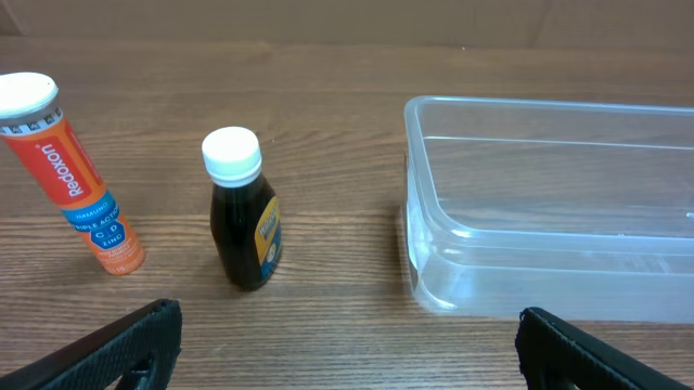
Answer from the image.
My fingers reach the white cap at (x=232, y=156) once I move 6cm to the left, 1cm up and 10cm forward.
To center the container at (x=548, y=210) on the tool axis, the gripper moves 18cm to the right and 8cm down.
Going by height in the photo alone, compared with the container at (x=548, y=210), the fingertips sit lower.
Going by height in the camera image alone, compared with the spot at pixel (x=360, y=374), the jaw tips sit higher.
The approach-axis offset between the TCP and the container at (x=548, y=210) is 21cm.
